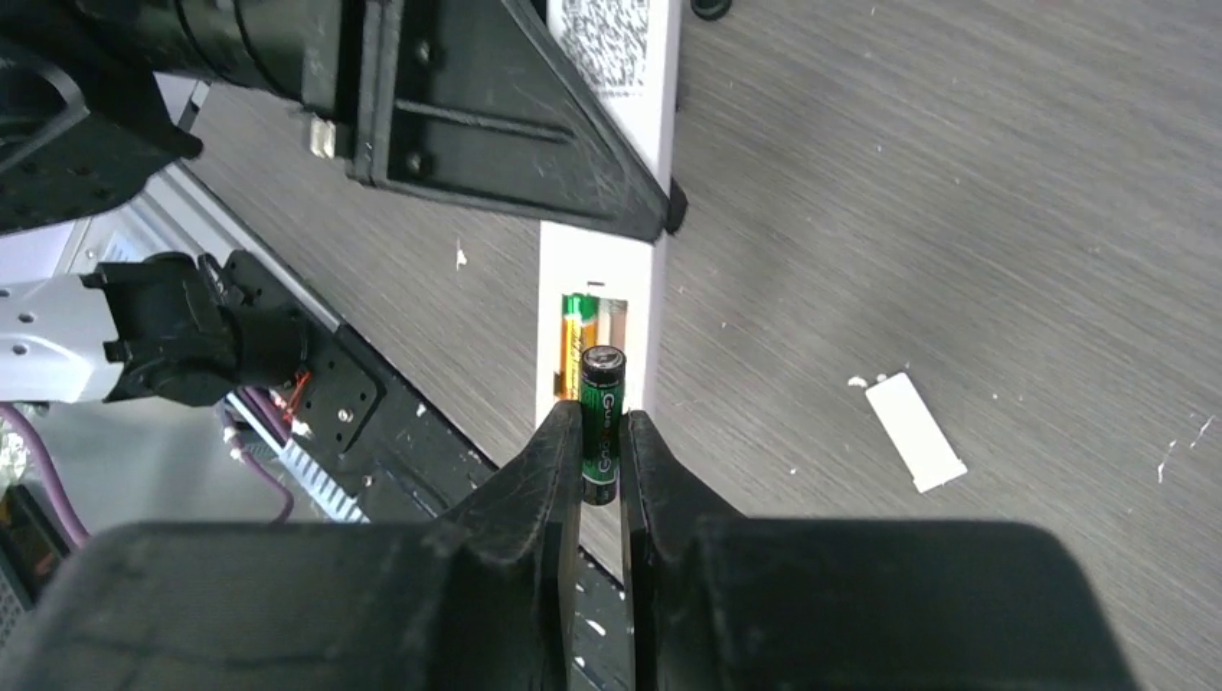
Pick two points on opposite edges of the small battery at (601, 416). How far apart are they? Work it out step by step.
Real span ≈ 3.7 cm
Edges: (598, 504), (604, 346)
Span in the image = √((604 - 598)² + (504 - 346)²) = 158 px
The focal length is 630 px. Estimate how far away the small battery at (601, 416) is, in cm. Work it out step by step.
Depth = focal length · real span / span in the image = 630 · 3.7 / 158 = 14.8 cm
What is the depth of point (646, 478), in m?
0.096
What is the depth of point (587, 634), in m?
0.409
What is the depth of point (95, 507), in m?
0.606
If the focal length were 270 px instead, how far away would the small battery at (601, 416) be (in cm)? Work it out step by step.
Depth = focal length · real span / span in the image = 270 · 3.7 / 158 = 6.3 cm
